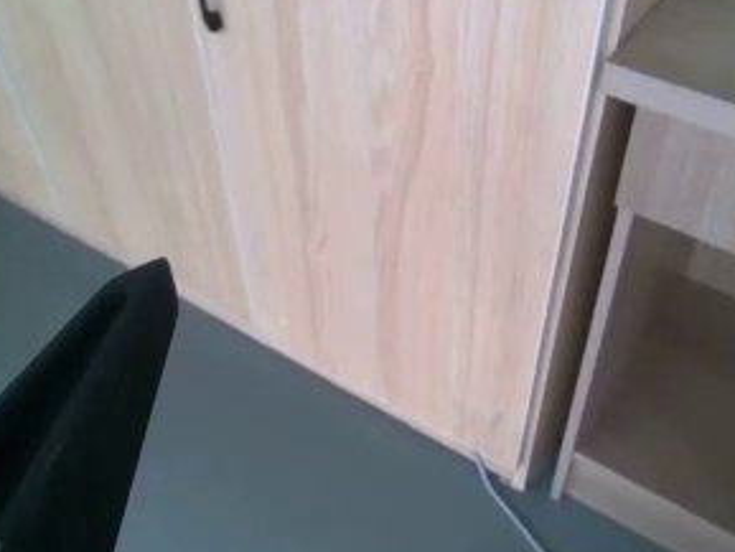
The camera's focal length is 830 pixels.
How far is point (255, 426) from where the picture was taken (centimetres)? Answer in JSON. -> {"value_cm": 115.0}
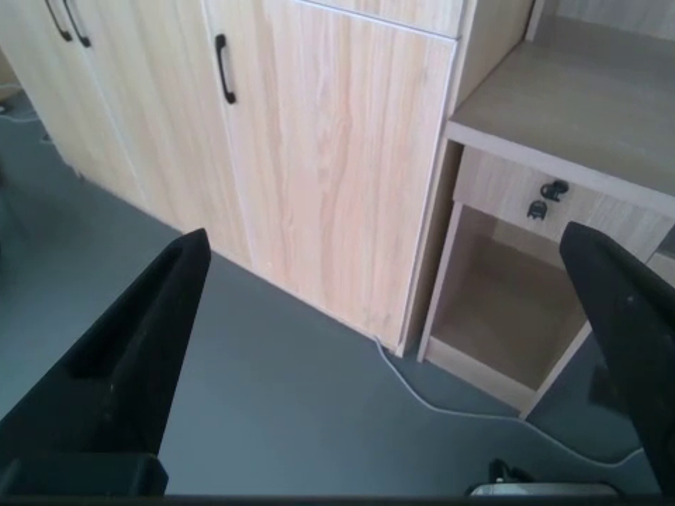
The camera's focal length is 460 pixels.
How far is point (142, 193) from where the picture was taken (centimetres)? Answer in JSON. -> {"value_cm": 126.8}
